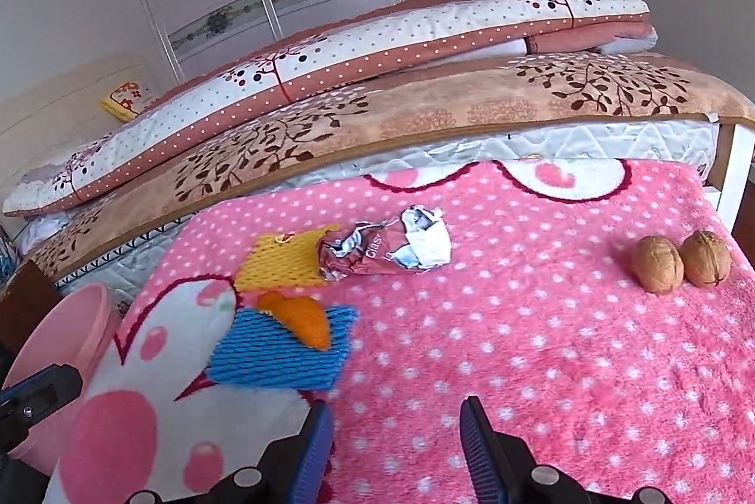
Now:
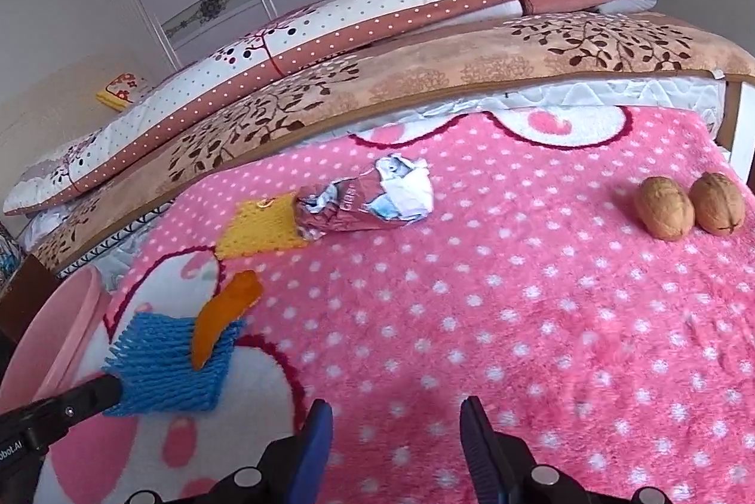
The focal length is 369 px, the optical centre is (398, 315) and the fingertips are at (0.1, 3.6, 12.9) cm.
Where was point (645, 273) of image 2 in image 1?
[638, 325]
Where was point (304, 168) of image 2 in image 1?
[319, 205]
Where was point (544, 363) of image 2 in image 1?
[548, 405]
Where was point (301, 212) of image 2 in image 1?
[326, 255]
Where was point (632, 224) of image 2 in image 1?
[628, 278]
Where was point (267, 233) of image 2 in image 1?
[288, 270]
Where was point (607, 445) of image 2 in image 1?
[602, 475]
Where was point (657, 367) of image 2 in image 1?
[645, 408]
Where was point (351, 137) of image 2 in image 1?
[366, 178]
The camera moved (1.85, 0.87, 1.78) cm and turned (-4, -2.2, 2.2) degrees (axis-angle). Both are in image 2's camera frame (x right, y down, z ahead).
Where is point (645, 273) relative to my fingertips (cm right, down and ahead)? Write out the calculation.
In image 1: (638, 325)
Lens distortion: too large to triangulate
Depth: about 15.0 cm
Right of the camera: about 12.1 cm
Down from the camera: about -2.1 cm
From the fingertips = (right, down, depth) - fingertips = (12.1, -2.1, 15.0) - (0.1, 3.6, 12.9) = (12.0, -5.7, 2.1) cm
Between the fingers? no
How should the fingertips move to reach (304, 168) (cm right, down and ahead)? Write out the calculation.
In image 1: (319, 205)
Lens distortion: too large to triangulate
Depth: about 29.5 cm
Right of the camera: about -8.1 cm
Down from the camera: about -12.8 cm
From the fingertips = (right, down, depth) - fingertips = (-8.1, -12.8, 29.5) - (0.1, 3.6, 12.9) = (-8.2, -16.4, 16.6) cm
Between the fingers? no
